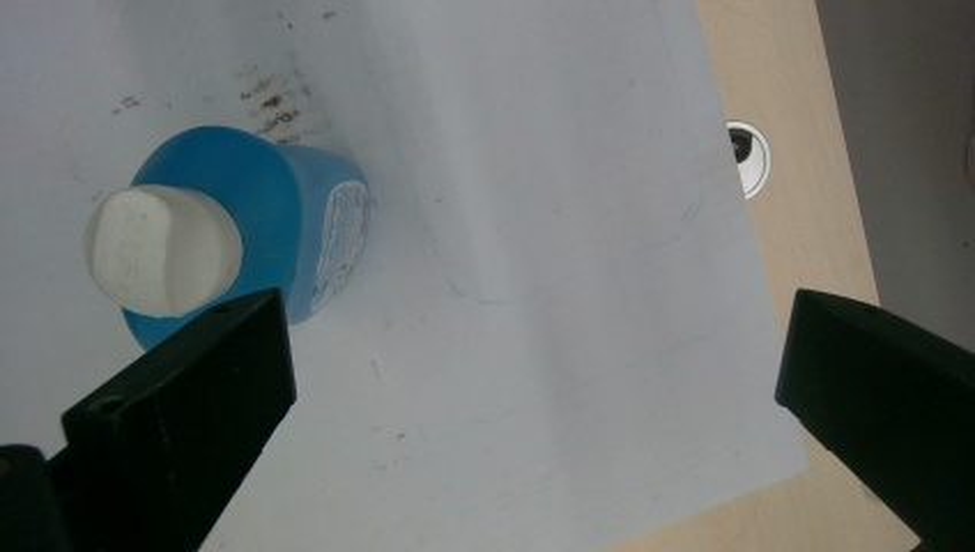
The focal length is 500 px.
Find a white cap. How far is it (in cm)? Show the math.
Pixel: (164, 251)
Endpoints: (163, 187), (163, 316)
Apparent span = 316 - 187 = 129 px
Real span ≈ 3.1 cm
Distance = focal length * real span / apparent span = 500 * 3.1 / 129 = 12.0 cm
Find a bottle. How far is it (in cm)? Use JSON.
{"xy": [238, 219], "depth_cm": 13.9}
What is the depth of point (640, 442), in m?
0.344
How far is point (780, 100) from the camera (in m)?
0.340
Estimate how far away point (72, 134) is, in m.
0.287
